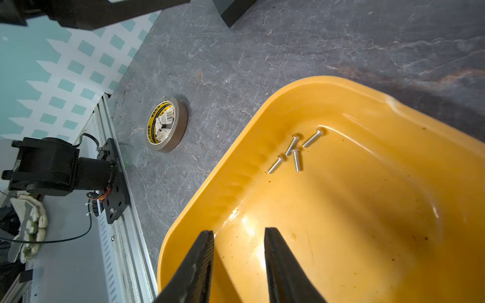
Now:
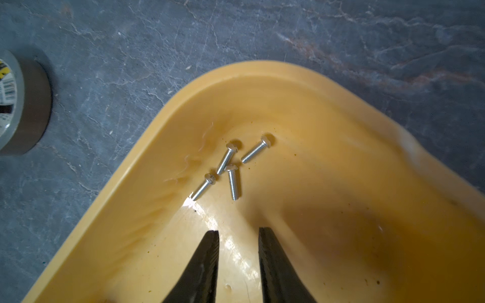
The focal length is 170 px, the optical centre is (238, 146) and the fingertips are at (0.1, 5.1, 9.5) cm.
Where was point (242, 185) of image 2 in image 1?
[303, 162]
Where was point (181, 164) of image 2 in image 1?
[262, 149]
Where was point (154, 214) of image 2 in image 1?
[243, 182]
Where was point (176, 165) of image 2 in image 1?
[259, 150]
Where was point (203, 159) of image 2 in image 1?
[276, 146]
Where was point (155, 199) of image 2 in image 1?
[245, 172]
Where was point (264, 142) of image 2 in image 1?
[319, 132]
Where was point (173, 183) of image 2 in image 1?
[256, 162]
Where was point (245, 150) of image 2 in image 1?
[305, 139]
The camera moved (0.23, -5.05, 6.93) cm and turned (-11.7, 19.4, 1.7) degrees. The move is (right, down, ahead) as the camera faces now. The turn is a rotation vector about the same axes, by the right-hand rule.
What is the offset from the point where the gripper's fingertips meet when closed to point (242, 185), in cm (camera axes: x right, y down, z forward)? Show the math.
In image 1: (303, 162)
Lens distortion: small
Without the rotation = (303, 162) rotated by (11.7, -19.4, -1.7) degrees = (242, 126)
Disparity in y = 126 - 185 = -59 px
Pixels from centre = 126 - 146 = -20 px
Depth = (focal length * move down - pixels from centre * move ahead) / disparity = (170 * (-5.05) - (-20) * 6.93) / (-59) = (-858.5 - (-138.6)) / (-59) = -719.9 / (-59) = 12.2 cm
Right of the camera ≈ 0.3 cm
Down from the camera ≈ 2.6 cm
Offset = (right, down, depth) - fingertips = (0.3, 2.6, 12.2) - (0.1, 5.1, 9.5) = (0.2, -2.5, 2.7) cm
Would the fingertips close on that exact spot? no
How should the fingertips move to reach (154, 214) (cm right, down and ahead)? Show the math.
In image 1: (243, 182)
Lens distortion: small
Without the rotation = (243, 182) rotated by (11.7, -19.4, -1.7) degrees = (185, 148)
Disparity in y = 148 - 214 = -66 px
Pixels from centre = 148 - 146 = 2 px
Depth = (focal length * move down - pixels from centre * move ahead) / disparity = (170 * (-5.05) - 2 * 6.93) / (-66) = (-858.5 - 13.86) / (-66) = -872.36 / (-66) = 13.2 cm
Right of the camera ≈ -6.5 cm
Down from the camera ≈ 4.9 cm
Offset = (right, down, depth) - fingertips = (-6.5, 4.9, 13.2) - (0.1, 5.1, 9.5) = (-6.6, -0.2, 3.7) cm
Would the fingertips close on that exact spot? no
